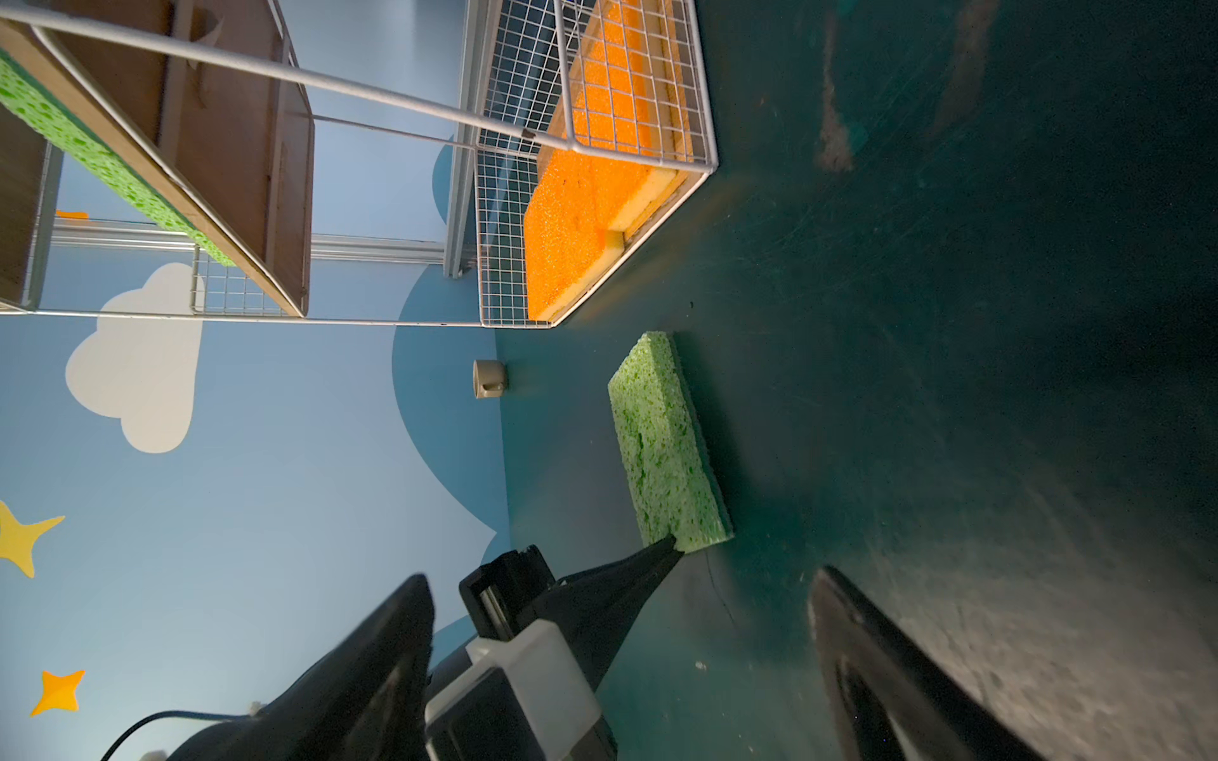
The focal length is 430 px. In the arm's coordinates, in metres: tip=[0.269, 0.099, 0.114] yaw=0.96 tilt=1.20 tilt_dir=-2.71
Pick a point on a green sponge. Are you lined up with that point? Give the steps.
Green sponge: pixel (674, 489)
Going straight down, the gripper lands at: (915, 513)
Offset right in the picture ≈ -0.112 m
Offset up in the picture ≈ -0.019 m (measured parallel to the ground, though from here the point appears above the landing spot)
Picture right, in the arm's axes = (cos(yaw), sin(yaw)) = (cos(0.96), sin(0.96)) = (0.574, 0.819)
Picture up, in the arm's axes = (-sin(yaw), cos(yaw)) = (-0.819, 0.574)
Move = offset right × picture right + offset up × picture up = -0.112 × (0.574, 0.819) + (-0.019) × (-0.819, 0.574) = (-0.049, -0.103) m
New position = tip + move = (0.269, 0.099) + (-0.049, -0.103) = (0.220, -0.004) m
Length of the move = √((-0.049)² + (-0.103)²) = 0.114 m
Lined up (within 0.02 m)? 0.114 ≥ 0.02, so no
